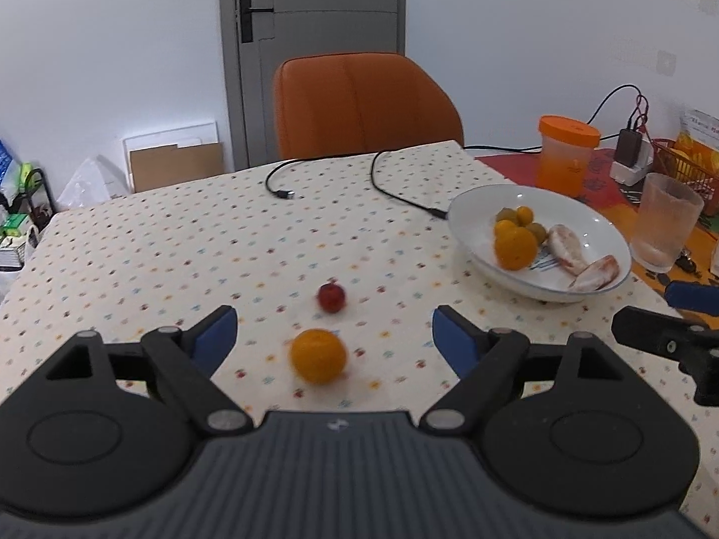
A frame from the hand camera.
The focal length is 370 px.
the white plate camera distance (centimeters) = 39.8
width of the small red fruit (centimeters) = 2.5
the small red fruit z distance from camera (centimeters) = 30.1
3D distance between the loose orange near [318, 356] and the orange chair near [366, 104] (centimeters) = 65.2
